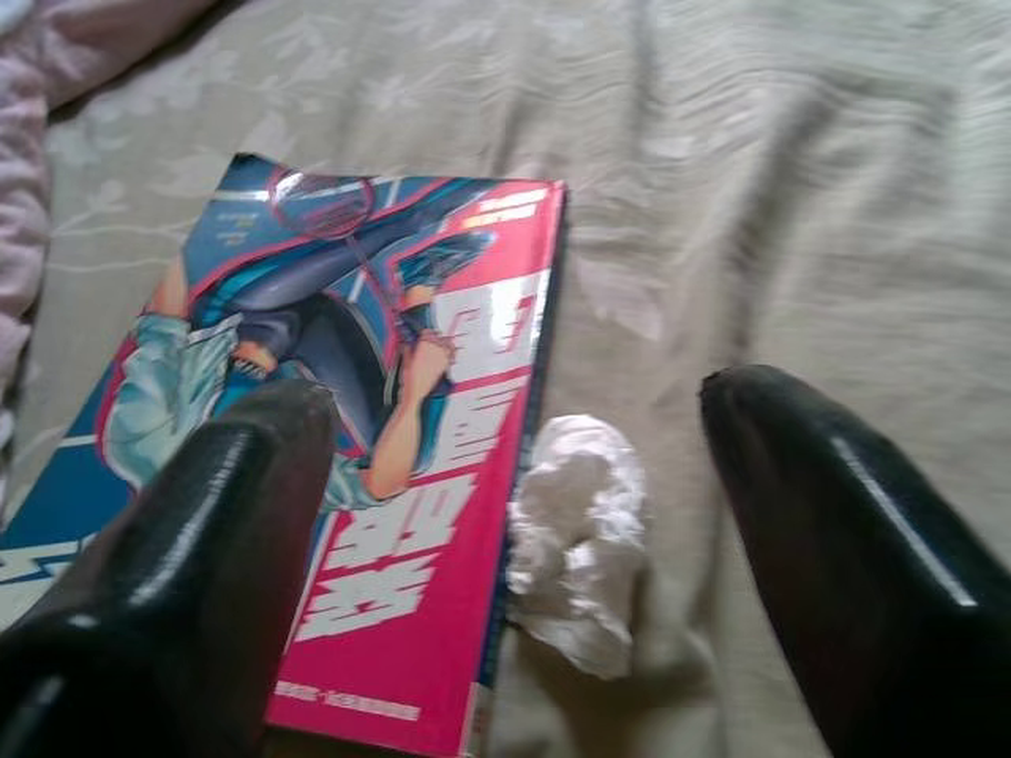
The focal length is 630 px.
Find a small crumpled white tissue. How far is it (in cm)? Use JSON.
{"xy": [582, 529], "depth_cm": 15.5}
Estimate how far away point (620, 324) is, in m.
0.214
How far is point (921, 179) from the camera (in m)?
0.250
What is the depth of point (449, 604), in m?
0.152
